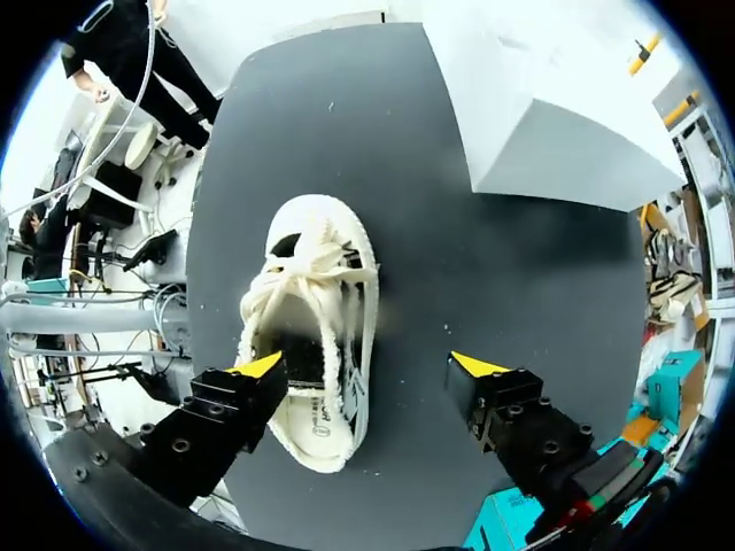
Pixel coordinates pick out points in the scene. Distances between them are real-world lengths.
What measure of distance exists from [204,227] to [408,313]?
0.272m

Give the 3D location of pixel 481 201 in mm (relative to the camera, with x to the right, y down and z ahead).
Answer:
(117, -74, 226)

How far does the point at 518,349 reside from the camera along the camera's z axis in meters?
0.209

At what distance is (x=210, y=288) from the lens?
9.88 inches

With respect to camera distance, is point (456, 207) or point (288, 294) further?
point (456, 207)

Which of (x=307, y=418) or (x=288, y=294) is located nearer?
(x=288, y=294)

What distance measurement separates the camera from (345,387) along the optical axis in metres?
0.171

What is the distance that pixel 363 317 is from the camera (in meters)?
0.198

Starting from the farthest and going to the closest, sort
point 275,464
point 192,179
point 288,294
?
point 192,179 → point 275,464 → point 288,294

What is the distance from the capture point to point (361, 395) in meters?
0.195

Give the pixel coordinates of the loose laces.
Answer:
(300, 280)

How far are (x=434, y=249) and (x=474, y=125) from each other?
13.4 cm

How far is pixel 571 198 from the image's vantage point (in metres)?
0.201

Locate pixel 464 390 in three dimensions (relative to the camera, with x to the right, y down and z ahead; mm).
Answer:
(39, 48, 86)

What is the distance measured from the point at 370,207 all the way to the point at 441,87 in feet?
0.664

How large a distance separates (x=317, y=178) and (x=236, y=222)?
111 mm

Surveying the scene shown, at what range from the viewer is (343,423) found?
14.8cm

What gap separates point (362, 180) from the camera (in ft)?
0.792
